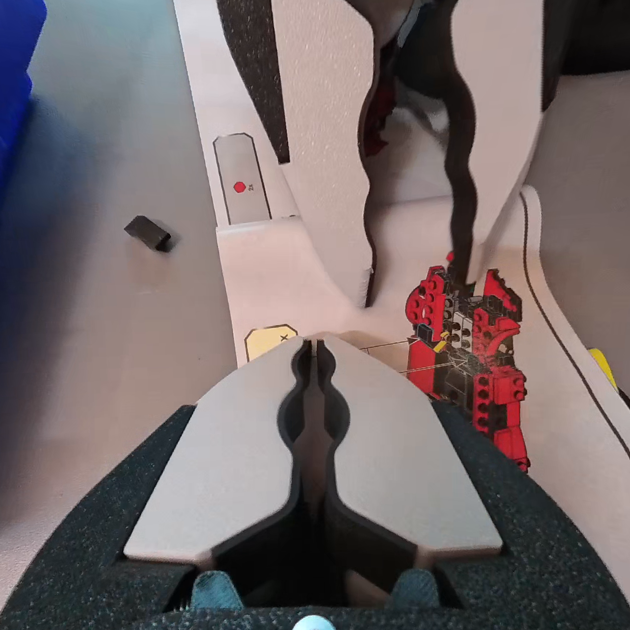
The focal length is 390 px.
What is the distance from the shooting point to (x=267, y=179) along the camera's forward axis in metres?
0.176

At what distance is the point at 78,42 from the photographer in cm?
19.8

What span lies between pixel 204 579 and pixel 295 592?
7.9 cm

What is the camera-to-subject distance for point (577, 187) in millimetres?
187

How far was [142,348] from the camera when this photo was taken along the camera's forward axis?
0.146 meters

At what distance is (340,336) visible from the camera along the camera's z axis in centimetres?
15.0

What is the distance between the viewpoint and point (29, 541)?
118mm

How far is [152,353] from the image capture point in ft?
0.476

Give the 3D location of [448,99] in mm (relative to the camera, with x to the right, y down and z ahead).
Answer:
(42, -66, 134)

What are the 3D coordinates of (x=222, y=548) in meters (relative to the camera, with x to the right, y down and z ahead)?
(-0.015, 0.038, 0.060)

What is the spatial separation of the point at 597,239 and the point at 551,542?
0.523 feet

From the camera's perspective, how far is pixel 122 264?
0.158 m

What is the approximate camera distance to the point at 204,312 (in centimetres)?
15.3

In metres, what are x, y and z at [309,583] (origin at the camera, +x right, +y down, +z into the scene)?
(-0.002, 0.087, 0.116)

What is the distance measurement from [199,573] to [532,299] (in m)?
0.152

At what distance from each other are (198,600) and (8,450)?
116 mm

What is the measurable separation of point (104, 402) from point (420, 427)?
0.365 feet

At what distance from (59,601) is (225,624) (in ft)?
0.088
